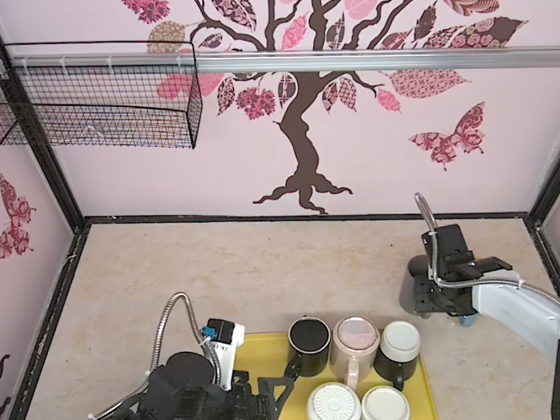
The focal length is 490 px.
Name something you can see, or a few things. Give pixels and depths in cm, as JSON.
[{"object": "black white mug", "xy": [396, 360], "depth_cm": 90.0}, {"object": "white ribbed mug", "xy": [334, 411], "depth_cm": 82.2}, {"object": "cream white mug", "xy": [385, 408], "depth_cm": 83.9}, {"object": "pink beige mug", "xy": [356, 343], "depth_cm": 85.4}]
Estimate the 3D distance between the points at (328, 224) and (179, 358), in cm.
73.8
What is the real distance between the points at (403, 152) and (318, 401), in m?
0.64
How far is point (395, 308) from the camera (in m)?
1.06
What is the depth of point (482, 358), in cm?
98.9
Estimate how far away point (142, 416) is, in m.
0.56
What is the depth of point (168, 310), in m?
0.54
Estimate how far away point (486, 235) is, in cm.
121.3
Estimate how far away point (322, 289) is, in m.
1.10
